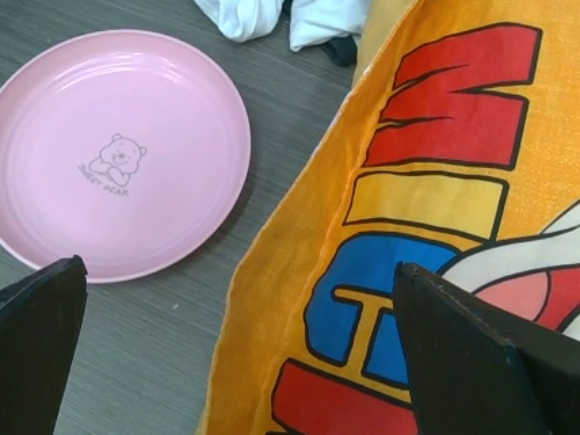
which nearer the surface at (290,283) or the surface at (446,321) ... surface at (446,321)
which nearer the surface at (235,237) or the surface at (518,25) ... surface at (518,25)
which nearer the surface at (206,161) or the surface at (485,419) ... surface at (485,419)
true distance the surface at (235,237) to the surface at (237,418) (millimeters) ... 177
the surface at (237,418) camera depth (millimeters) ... 214
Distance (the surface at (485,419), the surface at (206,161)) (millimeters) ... 316
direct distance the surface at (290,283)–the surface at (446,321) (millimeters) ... 133
